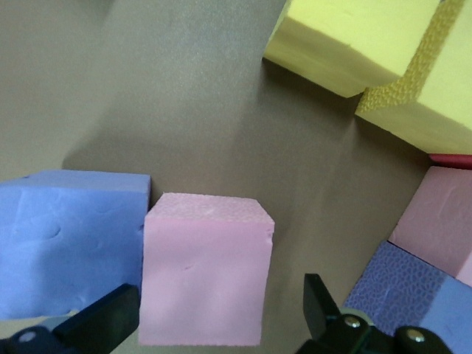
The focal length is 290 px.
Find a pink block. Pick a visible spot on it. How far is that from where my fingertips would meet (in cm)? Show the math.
Where the fingertips would meet: at (220, 288), depth: about 16.4 cm
Pink block: at (203, 269), depth: about 13.2 cm
Forward = object depth - fingertip depth = 13.2 - 16.4 = -3.2 cm
Right of the fingertips: about -0.6 cm
Down from the fingertips: about -2.1 cm
Straight-line distance = sqrt(forward^2 + right^2 + down^2) = sqrt((-3.2)^2 + (-0.6)^2 + (-2.1)^2) = 3.9 cm
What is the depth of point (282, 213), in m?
0.195
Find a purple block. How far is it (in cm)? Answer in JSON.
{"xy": [70, 239], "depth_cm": 12.6}
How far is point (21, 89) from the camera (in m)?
0.169
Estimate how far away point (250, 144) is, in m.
0.187
